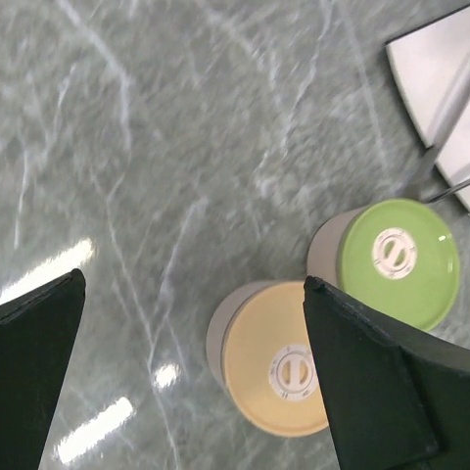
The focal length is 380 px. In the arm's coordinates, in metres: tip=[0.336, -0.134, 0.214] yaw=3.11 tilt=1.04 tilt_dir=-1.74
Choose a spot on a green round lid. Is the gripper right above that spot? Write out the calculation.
Green round lid: at (398, 259)
Where the gripper would land: (152, 287)
Offset right in the picture ~ 0.198 m
Offset up in the picture ~ 0.025 m
Picture right, in the arm's axes = (cos(yaw), sin(yaw)) = (cos(3.11), sin(3.11)) = (-1.000, 0.032)
Picture up, in the arm's axes = (-sin(yaw), cos(yaw)) = (-0.032, -1.000)
Move = offset right * picture right + offset up * picture up = 0.198 * (-1.000, 0.032) + 0.025 * (-0.032, -1.000) = (-0.199, -0.019) m
New position = tip + move = (0.336, -0.134) + (-0.199, -0.019) = (0.137, -0.153) m
Length of the move = sqrt((-0.199)**2 + (-0.019)**2) = 0.200 m
Lined up (within 0.02 m)? 0.200 >= 0.02, so no
